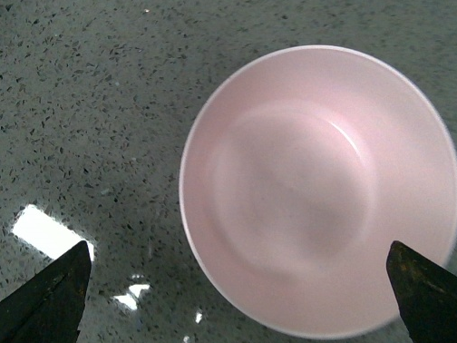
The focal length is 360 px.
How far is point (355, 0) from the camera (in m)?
0.204
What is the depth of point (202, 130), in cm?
15.0
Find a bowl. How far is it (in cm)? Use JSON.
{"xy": [320, 160], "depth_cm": 19.1}
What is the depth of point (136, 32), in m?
0.190
